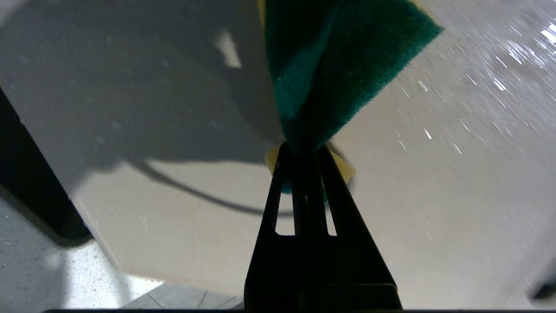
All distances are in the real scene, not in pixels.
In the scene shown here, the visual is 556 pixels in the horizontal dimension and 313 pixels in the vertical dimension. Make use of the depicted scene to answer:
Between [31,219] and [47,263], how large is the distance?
0.169 ft

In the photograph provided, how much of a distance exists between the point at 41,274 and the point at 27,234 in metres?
0.050

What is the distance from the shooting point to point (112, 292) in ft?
1.057

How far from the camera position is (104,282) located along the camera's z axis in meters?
0.313

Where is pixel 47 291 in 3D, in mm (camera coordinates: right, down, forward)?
(-238, 134, 290)

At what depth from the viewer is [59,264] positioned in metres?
0.284

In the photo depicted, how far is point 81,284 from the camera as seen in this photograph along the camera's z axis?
0.990ft

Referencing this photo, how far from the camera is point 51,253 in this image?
27.6 centimetres

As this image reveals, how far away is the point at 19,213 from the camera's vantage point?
0.253 metres

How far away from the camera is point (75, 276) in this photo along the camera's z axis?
29.6 cm

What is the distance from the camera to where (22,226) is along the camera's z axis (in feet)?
0.842

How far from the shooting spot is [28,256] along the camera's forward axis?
26.9cm

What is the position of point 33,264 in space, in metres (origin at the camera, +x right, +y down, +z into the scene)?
(-0.237, 0.100, 0.273)

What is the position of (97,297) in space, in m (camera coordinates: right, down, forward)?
(-0.204, 0.154, 0.317)
